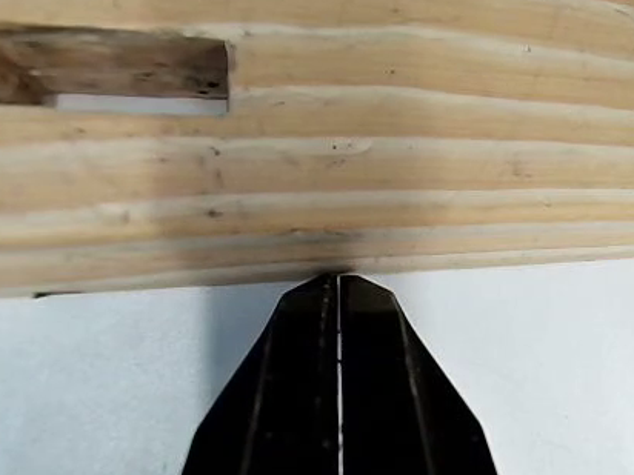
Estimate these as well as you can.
Query: What is the distance between the camera and point [337, 0]?
A: 3.1 inches
B: 1.7 inches
Result: A
Query: What's the distance between point [214, 362] and point [160, 318]?
Result: 0.5 inches
Query: How far does point [519, 217] lie from the point of view of this shot?
A: 5.9 inches
B: 3.8 inches
Result: B
Query: Judging from the image, how far is point [519, 217] from point [368, 298]?
A: 0.8 inches
B: 1.6 inches
C: 3.4 inches
Result: B
Query: Estimate the distance between the camera and point [160, 318].
A: 5.4 inches
B: 3.5 inches
Result: B
Query: Tell me how far into the scene point [286, 231] sits, measured from the camera.
A: 7.2 inches
B: 1.6 inches
C: 15.4 inches
D: 3.4 inches
Result: D
